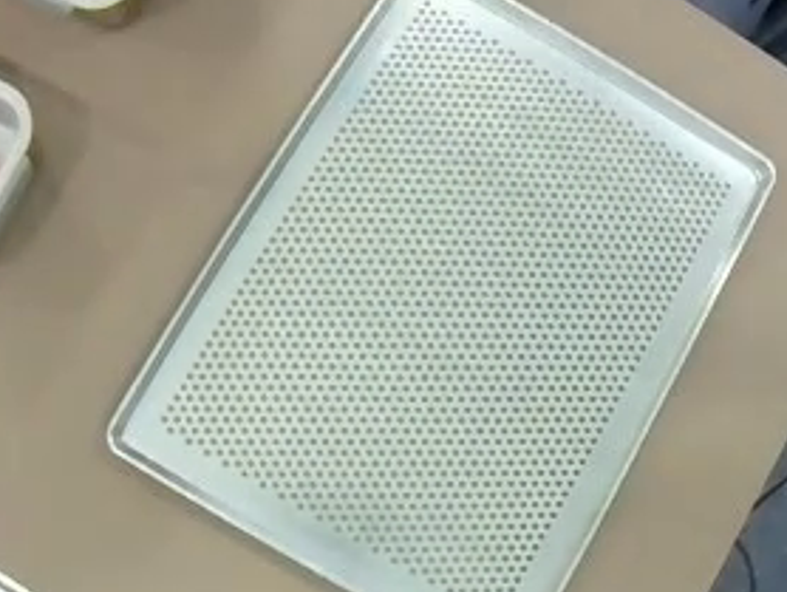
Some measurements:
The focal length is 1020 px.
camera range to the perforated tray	0.669 meters
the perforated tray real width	0.305 meters
